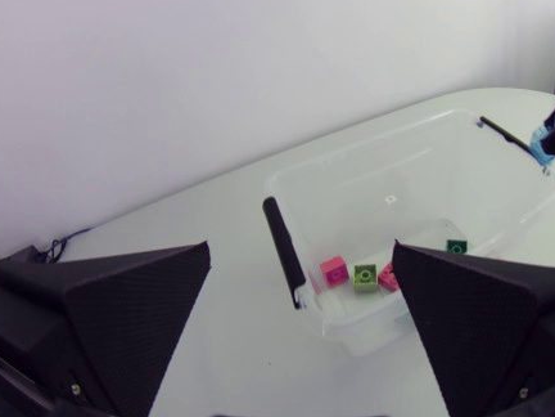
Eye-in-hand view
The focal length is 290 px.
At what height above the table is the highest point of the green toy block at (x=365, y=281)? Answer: About 28 mm
